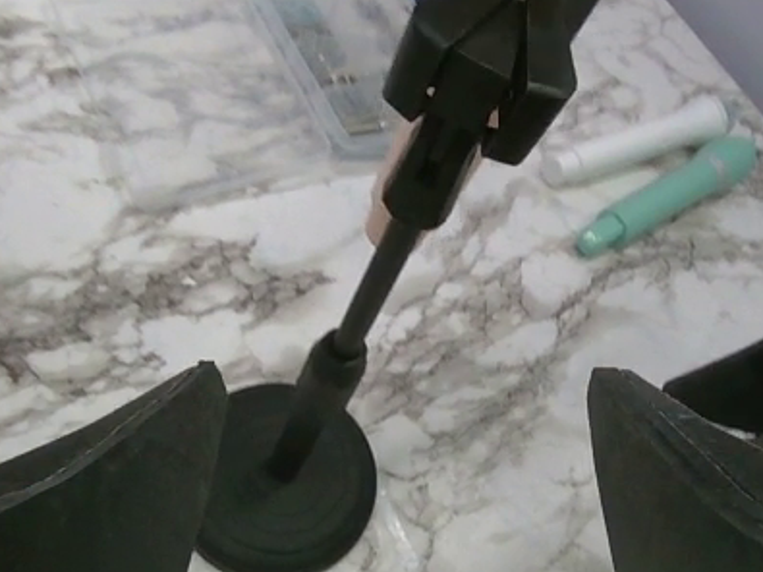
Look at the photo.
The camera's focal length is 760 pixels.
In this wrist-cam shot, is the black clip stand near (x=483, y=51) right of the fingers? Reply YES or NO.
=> YES
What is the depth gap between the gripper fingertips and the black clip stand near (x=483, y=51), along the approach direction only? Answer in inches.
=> 3.5
